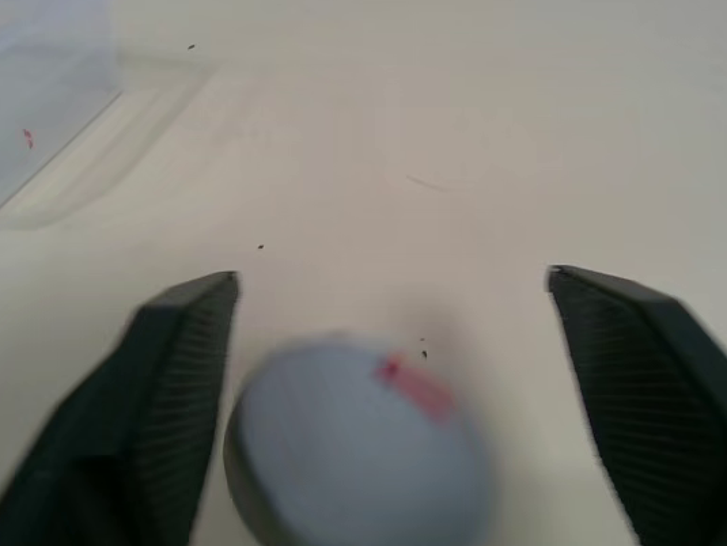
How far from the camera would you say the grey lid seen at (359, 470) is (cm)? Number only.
8.6
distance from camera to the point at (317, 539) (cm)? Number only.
7.9
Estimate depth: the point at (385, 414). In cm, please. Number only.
9.4
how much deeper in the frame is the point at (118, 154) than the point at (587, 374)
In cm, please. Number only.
9.7
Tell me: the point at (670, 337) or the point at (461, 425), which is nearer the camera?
point at (670, 337)
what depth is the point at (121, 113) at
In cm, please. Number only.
19.9
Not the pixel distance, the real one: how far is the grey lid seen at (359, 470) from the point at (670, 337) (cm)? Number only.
5.0
